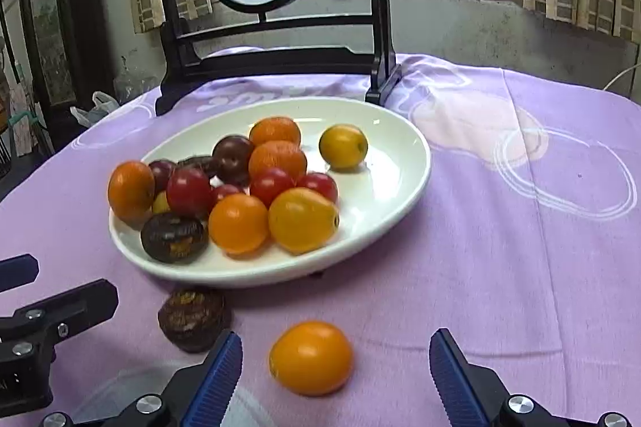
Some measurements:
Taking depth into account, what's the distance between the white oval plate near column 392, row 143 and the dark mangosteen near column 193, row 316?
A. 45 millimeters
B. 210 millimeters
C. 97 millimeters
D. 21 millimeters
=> B
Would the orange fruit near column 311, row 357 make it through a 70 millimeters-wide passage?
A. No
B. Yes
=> B
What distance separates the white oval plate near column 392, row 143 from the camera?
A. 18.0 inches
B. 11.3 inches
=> B
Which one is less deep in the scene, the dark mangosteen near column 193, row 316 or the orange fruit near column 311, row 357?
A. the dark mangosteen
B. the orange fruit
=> B
